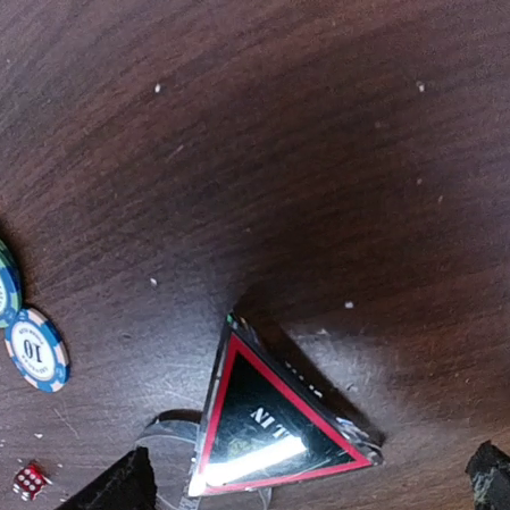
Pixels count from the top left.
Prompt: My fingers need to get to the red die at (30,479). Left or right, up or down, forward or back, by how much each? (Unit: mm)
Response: 164 mm to the left / 90 mm down / 36 mm forward.

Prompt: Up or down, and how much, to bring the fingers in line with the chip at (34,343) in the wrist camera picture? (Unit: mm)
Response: 6 mm up.

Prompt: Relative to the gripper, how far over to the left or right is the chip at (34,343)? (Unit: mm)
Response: 115 mm to the left.

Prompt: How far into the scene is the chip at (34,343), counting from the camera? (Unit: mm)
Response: Approximately 131 mm.

